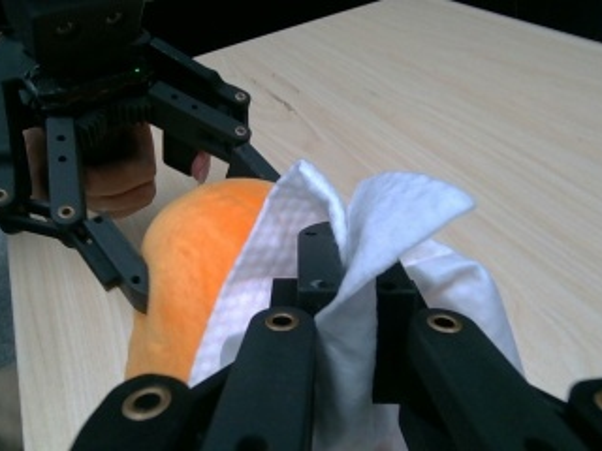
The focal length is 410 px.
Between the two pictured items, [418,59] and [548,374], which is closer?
[548,374]

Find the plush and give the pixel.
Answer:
[181,254]

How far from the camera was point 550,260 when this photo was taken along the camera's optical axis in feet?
0.802

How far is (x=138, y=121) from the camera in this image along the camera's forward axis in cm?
18.6

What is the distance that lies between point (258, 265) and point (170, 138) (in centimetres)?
12.6

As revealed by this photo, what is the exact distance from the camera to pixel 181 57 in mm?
191

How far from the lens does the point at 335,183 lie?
12.36 inches

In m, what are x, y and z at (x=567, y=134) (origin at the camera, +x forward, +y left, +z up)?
(0.332, -0.216, 0.074)

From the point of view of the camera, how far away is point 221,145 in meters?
0.192

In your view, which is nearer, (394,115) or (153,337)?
(153,337)

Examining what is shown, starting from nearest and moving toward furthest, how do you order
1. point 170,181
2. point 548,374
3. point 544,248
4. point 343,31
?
point 548,374 < point 544,248 < point 170,181 < point 343,31

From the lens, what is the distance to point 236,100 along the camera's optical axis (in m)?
0.195

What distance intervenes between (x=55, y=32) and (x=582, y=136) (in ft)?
1.194

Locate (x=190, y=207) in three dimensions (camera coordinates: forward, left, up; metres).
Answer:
(0.132, 0.036, 0.006)

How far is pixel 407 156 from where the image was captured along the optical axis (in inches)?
12.96

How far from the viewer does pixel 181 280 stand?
0.112 meters

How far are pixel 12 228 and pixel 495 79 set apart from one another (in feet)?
1.389

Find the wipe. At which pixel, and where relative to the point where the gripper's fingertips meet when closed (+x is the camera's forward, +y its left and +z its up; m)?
(386, 226), offset (-0.029, -0.010, 0.006)

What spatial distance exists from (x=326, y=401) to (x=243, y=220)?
0.205 feet
